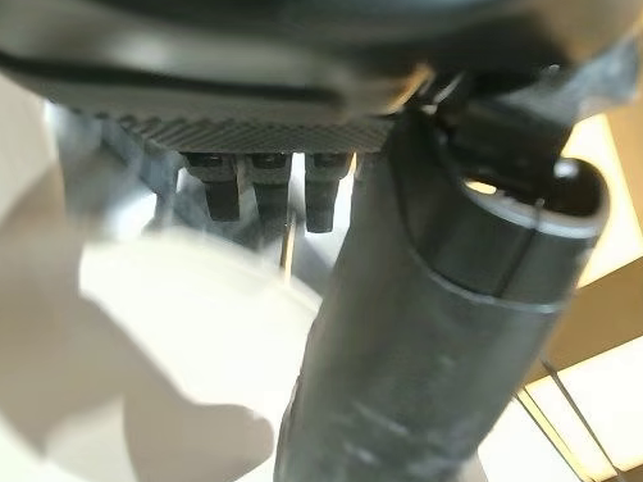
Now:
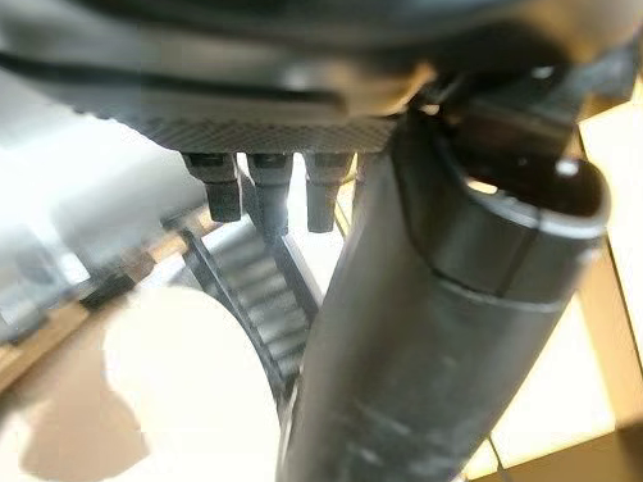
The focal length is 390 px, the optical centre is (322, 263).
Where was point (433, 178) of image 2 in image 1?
on the gripper
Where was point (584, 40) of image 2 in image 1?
on the gripper
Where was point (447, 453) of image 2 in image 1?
on the gripper
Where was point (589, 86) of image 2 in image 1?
on the gripper
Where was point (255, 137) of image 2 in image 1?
on the gripper
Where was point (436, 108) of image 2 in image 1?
on the gripper
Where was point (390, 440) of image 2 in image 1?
on the gripper
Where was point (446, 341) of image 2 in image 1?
on the gripper
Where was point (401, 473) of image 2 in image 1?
on the gripper
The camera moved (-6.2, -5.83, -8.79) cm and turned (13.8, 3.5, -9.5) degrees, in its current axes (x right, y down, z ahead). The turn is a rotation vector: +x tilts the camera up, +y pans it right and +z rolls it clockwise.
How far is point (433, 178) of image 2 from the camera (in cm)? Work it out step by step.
In image 1: it moves with the camera, so can't triangulate
Depth by eye ≈ 5.1 cm
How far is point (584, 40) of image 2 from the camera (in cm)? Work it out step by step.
In image 1: it moves with the camera, so can't triangulate
Depth by eye ≈ 4.7 cm
